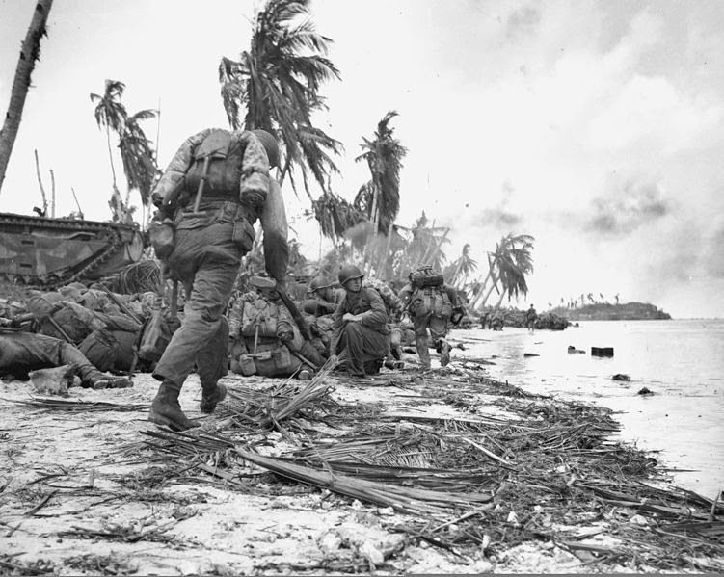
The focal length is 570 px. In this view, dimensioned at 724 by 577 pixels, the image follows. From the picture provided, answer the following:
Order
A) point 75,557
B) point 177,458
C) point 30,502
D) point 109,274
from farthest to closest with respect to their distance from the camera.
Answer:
1. point 109,274
2. point 177,458
3. point 30,502
4. point 75,557

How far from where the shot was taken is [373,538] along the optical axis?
1.72m

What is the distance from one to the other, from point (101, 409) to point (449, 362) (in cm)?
636

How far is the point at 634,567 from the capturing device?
5.17 ft

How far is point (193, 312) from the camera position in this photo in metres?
3.25

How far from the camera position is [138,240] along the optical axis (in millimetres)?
17156

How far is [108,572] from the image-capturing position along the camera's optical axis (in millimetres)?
1450

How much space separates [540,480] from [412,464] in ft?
1.82

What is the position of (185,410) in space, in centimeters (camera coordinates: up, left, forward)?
(-82, 119, 385)

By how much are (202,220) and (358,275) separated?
3761 millimetres

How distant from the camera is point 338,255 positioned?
30969 millimetres

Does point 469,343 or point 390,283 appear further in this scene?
point 390,283

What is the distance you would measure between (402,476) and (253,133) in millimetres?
2428

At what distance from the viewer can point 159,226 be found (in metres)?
3.44

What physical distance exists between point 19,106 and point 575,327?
163 feet

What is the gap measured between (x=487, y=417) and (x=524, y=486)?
1.70 metres

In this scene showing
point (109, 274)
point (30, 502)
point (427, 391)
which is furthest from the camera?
point (109, 274)

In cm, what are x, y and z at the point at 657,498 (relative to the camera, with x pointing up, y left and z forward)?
(-82, -115, 223)

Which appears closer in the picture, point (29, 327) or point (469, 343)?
point (29, 327)

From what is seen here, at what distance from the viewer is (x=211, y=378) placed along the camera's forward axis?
3.63 meters

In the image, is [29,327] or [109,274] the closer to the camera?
[29,327]

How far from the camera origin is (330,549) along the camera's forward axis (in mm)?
1641

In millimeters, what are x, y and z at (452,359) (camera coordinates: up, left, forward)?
(-1276, -1621, 10250)
